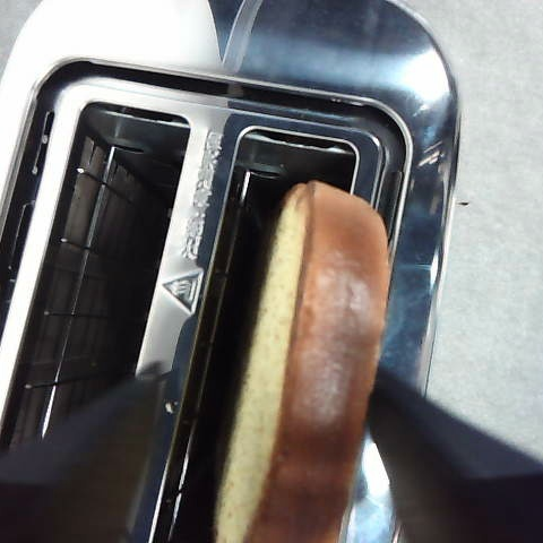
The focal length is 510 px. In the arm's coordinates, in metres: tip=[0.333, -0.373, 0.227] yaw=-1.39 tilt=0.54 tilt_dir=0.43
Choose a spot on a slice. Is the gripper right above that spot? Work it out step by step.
Slice: pixel (309, 376)
Spot straight below the gripper: (264, 395)
Gap right in the picture ≈ 0.012 m
Gap up in the picture ≈ 0.005 m
Picture right, in the arm's axes = (cos(yaw), sin(yaw)) = (cos(-1.39), sin(-1.39)) = (0.180, -0.984)
Picture up, in the arm's axes = (-sin(yaw), cos(yaw)) = (0.984, 0.180)
Move = gap right × picture right + gap up × picture up = 0.012 × (0.180, -0.984) + 0.005 × (0.984, 0.180) = (0.007, -0.011) m
Goal = tip + move = (0.333, -0.373) + (0.007, -0.011) = (0.340, -0.384) m
Length of the move = √(0.007² + (-0.011)²) = 0.013 m
Lined up (within 0.02 m)? 0.013 < 0.02, so yes
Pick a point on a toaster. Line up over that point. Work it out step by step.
Toaster: pixel (153, 129)
Spot straight below the gripper: (264, 395)
Gap right in the picture ≈ -0.043 m
Gap up in the picture ≈ 0.086 m
Picture right, in the arm's axes = (cos(yaw), sin(yaw)) = (cos(-1.39), sin(-1.39)) = (0.180, -0.984)
Picture up, in the arm's axes = (-sin(yaw), cos(yaw)) = (0.984, 0.180)
Move = gap right × picture right + gap up × picture up = -0.043 × (0.180, -0.984) + 0.086 × (0.984, 0.180) = (0.077, 0.058) m
Goal = tip + move = (0.333, -0.373) + (0.077, 0.058) = (0.410, -0.315) m
Length of the move = √(0.077² + 0.058²) = 0.096 m
Already lined up (within 0.02 m)? 0.096 ≥ 0.02, so no
